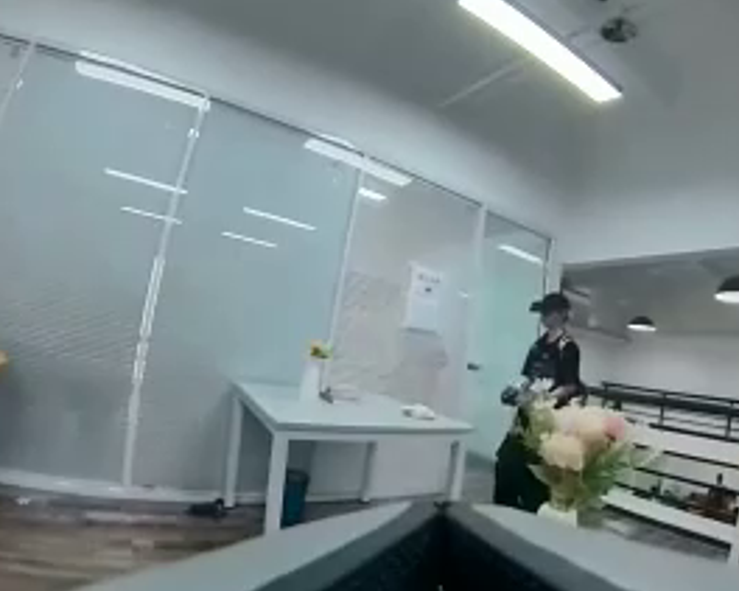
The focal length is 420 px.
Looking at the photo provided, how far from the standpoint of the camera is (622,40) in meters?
1.778

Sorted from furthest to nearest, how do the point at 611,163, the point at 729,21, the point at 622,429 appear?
the point at 611,163 > the point at 729,21 > the point at 622,429

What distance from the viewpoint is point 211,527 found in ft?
6.777

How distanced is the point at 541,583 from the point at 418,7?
3.474m

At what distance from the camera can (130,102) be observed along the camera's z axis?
224.7cm

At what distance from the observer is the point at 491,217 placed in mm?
3457

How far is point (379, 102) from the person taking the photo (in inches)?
116.89

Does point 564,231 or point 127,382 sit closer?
point 127,382

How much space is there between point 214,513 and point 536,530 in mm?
2637

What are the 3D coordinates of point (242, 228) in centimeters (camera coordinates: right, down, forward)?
(-77.8, -40.7, 254.4)

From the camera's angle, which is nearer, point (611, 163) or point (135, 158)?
point (135, 158)

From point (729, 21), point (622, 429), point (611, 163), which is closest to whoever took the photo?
point (622, 429)

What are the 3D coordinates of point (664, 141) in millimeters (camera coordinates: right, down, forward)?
(2498, -1355, 2976)

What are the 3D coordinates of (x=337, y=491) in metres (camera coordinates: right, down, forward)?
(-0.238, 1.318, 2.704)

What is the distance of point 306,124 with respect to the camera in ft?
8.893

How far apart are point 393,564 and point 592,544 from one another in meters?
0.043

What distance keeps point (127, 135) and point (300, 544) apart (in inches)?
108.42

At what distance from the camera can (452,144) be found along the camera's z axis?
3.247m

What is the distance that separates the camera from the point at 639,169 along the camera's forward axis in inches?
125.05

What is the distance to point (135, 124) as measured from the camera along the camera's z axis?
7.437 ft

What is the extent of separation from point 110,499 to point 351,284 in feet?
6.433

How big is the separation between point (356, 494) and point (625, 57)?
381.9 cm

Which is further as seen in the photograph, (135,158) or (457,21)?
(457,21)
